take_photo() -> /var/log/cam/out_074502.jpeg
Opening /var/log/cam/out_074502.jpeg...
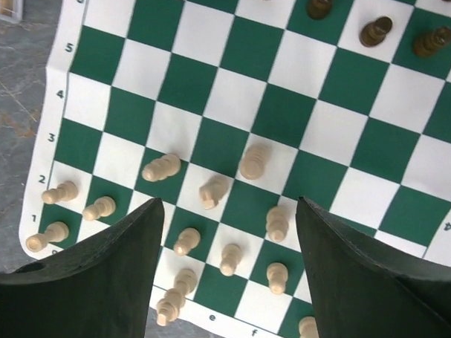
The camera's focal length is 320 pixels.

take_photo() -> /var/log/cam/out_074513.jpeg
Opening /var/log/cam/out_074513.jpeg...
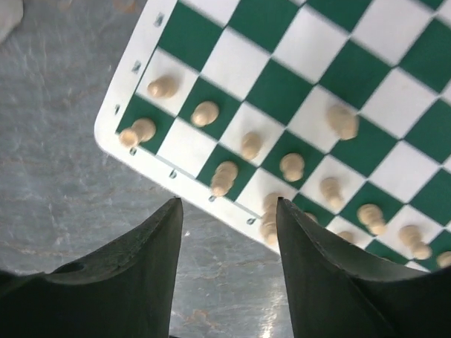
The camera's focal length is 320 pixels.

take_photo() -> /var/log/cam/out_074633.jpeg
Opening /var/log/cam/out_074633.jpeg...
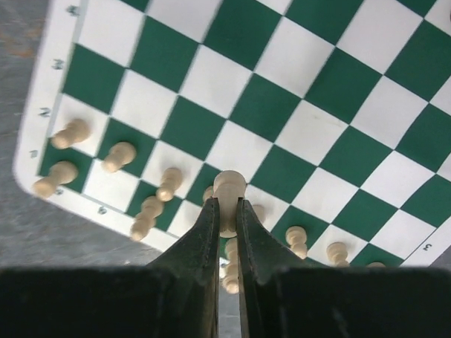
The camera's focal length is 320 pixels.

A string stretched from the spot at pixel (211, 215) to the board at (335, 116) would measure 13 centimeters.
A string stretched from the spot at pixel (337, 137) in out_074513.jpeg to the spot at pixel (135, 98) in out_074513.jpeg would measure 15 centimeters.
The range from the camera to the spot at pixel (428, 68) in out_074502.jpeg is 21 centimeters.
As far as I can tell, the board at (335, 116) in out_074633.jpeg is 21 centimeters from the camera.
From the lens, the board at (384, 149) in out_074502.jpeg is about 22 centimeters away.
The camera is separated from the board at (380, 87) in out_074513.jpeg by 22 centimeters.
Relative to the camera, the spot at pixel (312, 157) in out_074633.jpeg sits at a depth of 23 centimeters.
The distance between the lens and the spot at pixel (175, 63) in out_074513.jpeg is 23 centimeters.
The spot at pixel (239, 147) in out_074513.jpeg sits 25 centimeters from the camera.
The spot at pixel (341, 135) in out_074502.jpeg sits 22 centimeters from the camera.
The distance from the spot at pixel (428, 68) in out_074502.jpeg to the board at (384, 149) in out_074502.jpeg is 6 centimeters.
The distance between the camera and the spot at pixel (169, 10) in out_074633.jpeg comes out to 19 centimeters.
